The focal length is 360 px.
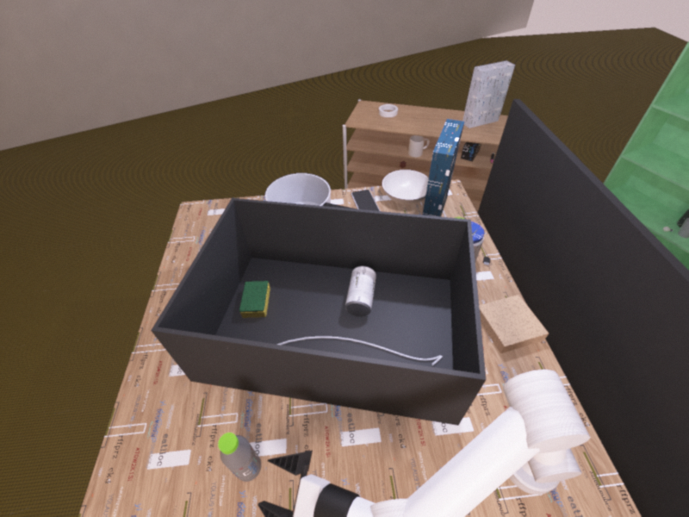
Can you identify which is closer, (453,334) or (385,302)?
(453,334)

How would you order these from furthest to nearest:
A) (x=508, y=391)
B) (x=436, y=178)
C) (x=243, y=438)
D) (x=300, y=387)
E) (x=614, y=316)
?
1. (x=436, y=178)
2. (x=614, y=316)
3. (x=300, y=387)
4. (x=243, y=438)
5. (x=508, y=391)

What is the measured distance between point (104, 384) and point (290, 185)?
4.222 ft

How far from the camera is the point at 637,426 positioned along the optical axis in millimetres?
779

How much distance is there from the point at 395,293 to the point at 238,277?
0.437 meters

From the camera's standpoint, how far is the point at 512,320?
88.2cm

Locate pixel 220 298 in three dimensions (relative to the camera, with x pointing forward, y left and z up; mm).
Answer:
(916, 314, -101)

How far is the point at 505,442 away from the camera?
0.455 metres

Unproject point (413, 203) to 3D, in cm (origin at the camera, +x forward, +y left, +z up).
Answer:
(122.4, -23.4, 18.4)

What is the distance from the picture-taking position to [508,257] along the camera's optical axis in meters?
1.265

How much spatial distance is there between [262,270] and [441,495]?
2.432 feet

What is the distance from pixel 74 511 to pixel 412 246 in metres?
1.538

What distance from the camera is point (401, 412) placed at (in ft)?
2.475

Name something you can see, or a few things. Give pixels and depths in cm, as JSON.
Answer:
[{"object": "can", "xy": [361, 291], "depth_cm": 91.2}, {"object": "phone", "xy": [364, 200], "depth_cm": 125.6}, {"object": "bowl", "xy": [406, 186], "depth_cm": 130.4}]

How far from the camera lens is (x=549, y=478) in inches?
23.81

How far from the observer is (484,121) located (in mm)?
1806

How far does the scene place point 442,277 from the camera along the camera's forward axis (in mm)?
1013

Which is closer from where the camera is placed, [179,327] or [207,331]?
[179,327]
